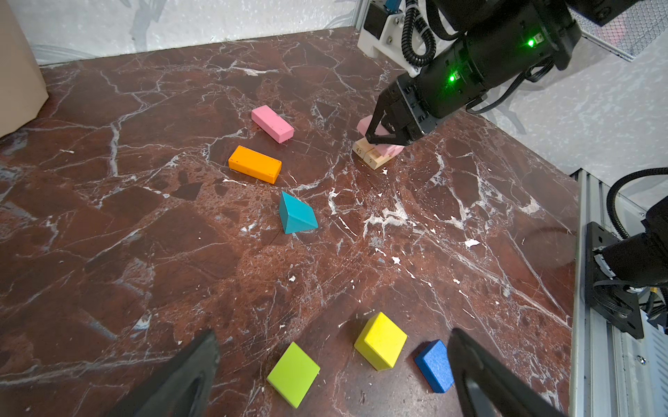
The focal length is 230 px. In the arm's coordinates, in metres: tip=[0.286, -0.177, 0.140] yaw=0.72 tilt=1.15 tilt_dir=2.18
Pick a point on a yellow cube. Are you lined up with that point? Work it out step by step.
Yellow cube: at (379, 345)
Spot straight below the gripper: (295, 374)
Error right in the picture ≈ 0.067 m
Error up in the picture ≈ 0.019 m
Picture right, in the arm's axes = (cos(yaw), sin(yaw)) = (cos(0.72), sin(0.72)) = (0.752, 0.659)
Picture up, in the arm's axes = (-sin(yaw), cos(yaw)) = (-0.659, 0.752)
Move = error right · picture right + error up · picture up = 0.067 · (0.752, 0.659) + 0.019 · (-0.659, 0.752) = (0.038, 0.058) m
Goal = tip + move = (0.286, -0.177) + (0.038, 0.058) = (0.324, -0.119) m
Length of the move = √(0.038² + 0.058²) = 0.069 m
Lined up (within 0.02 m)? 0.069 ≥ 0.02, so no
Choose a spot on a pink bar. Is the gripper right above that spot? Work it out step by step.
Pink bar: at (279, 129)
Spot straight below the gripper: (295, 374)
Error right in the picture ≈ -0.048 m
Error up in the picture ≈ 0.276 m
Picture right, in the arm's axes = (cos(yaw), sin(yaw)) = (cos(0.72), sin(0.72)) = (0.752, 0.659)
Picture up, in the arm's axes = (-sin(yaw), cos(yaw)) = (-0.659, 0.752)
Move = error right · picture right + error up · picture up = -0.048 · (0.752, 0.659) + 0.276 · (-0.659, 0.752) = (-0.218, 0.176) m
Goal = tip + move = (0.286, -0.177) + (-0.218, 0.176) = (0.068, -0.001) m
Length of the move = √((-0.218)² + 0.176²) = 0.280 m
Lined up (within 0.02 m)? 0.280 ≥ 0.02, so no
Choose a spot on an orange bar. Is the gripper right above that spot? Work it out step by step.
Orange bar: at (247, 161)
Spot straight below the gripper: (295, 374)
Error right in the picture ≈ -0.078 m
Error up in the picture ≈ 0.204 m
Picture right, in the arm's axes = (cos(yaw), sin(yaw)) = (cos(0.72), sin(0.72)) = (0.752, 0.659)
Picture up, in the arm's axes = (-sin(yaw), cos(yaw)) = (-0.659, 0.752)
Move = error right · picture right + error up · picture up = -0.078 · (0.752, 0.659) + 0.204 · (-0.659, 0.752) = (-0.193, 0.102) m
Goal = tip + move = (0.286, -0.177) + (-0.193, 0.102) = (0.093, -0.075) m
Length of the move = √((-0.193)² + 0.102²) = 0.218 m
Lined up (within 0.02 m)? 0.218 ≥ 0.02, so no
